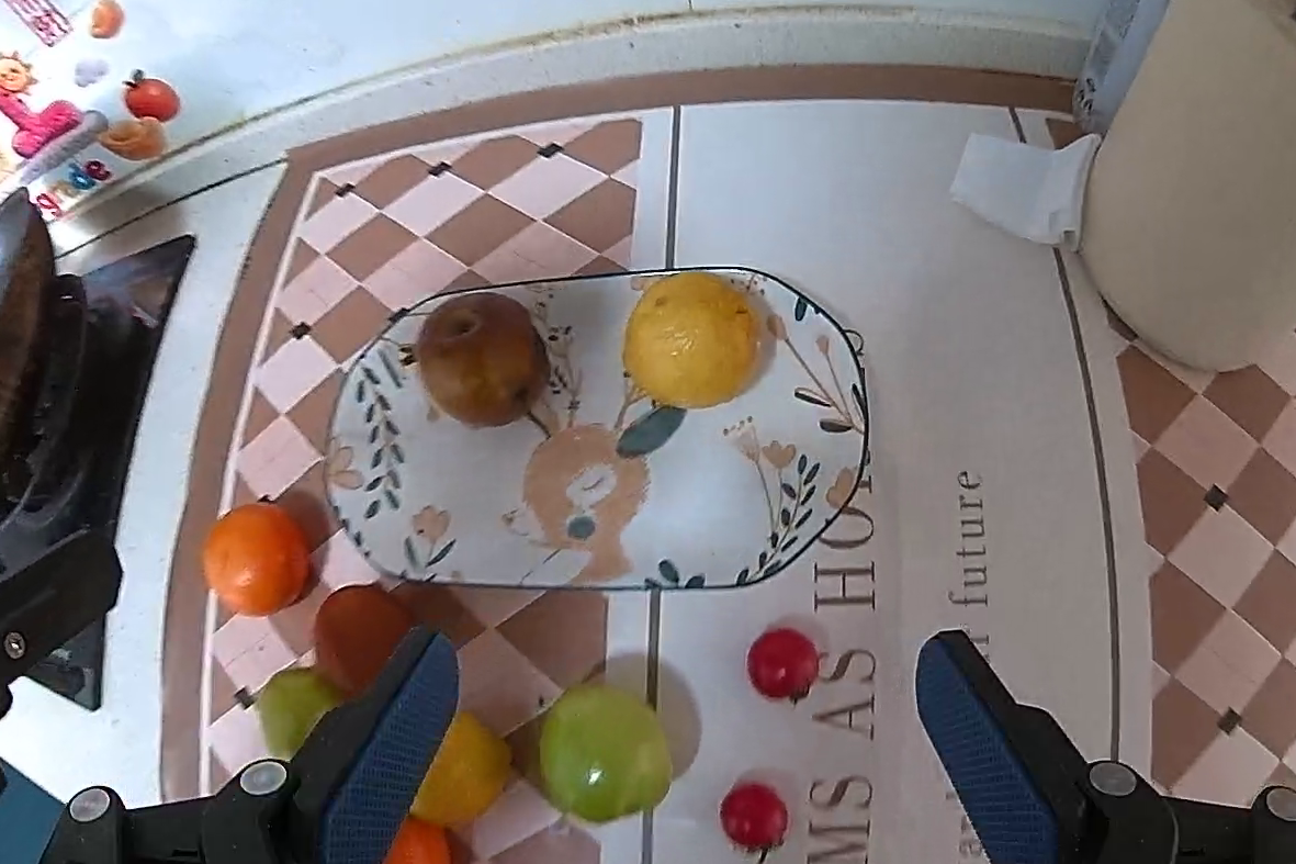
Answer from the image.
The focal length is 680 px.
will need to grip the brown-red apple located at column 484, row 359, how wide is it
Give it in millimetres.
~61 mm
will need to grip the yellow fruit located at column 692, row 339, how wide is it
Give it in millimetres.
~61 mm
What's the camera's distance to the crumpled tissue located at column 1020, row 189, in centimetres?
~34.2 cm
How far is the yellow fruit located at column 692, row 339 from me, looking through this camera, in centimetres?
~28.2 cm
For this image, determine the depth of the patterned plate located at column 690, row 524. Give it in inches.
~12.4 in
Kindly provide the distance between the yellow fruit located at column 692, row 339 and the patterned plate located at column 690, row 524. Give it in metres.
~0.086 m
